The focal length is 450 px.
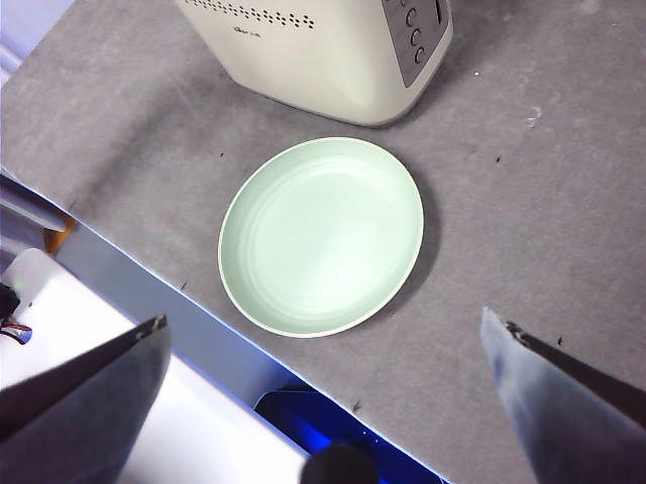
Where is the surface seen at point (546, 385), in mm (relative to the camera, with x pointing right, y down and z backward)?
(48, 33, -103)

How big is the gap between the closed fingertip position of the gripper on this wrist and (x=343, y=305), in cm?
26.7

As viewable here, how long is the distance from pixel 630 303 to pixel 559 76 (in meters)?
0.214

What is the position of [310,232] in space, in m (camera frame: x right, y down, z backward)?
(-0.020, -0.008, -0.440)

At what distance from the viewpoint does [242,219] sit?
1.502 feet

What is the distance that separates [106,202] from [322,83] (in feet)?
1.026

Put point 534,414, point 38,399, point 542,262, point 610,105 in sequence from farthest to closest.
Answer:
point 610,105 > point 542,262 > point 534,414 > point 38,399

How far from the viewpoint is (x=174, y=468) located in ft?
1.326

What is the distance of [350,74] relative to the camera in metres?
0.381

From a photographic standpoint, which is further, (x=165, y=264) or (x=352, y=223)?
(x=165, y=264)

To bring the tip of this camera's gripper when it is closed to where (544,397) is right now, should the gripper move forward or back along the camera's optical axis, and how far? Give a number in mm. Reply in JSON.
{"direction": "back", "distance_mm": 30}

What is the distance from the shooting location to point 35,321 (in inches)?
20.72

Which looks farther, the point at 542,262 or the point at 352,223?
the point at 352,223

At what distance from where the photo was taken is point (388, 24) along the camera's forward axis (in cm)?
34.8

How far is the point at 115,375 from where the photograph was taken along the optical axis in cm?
9.9

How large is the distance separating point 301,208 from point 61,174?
35.8cm

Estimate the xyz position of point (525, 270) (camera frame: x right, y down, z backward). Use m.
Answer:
(0.153, 0.024, -0.361)

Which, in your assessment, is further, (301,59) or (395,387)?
(301,59)

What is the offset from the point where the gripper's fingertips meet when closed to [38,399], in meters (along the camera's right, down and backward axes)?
(-0.052, 0.003, 0.052)

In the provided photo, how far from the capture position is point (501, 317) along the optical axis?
1.162 feet

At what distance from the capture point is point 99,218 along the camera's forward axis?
0.544 meters

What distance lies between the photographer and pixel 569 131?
1.287 feet

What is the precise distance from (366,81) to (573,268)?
0.224m

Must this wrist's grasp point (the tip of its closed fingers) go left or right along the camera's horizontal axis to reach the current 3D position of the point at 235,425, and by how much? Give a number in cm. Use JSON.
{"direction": "left", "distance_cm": 8.3}

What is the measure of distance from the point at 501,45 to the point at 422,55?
0.333 ft

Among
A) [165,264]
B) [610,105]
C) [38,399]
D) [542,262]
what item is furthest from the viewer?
[165,264]

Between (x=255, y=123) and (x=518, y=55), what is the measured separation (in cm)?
28.2
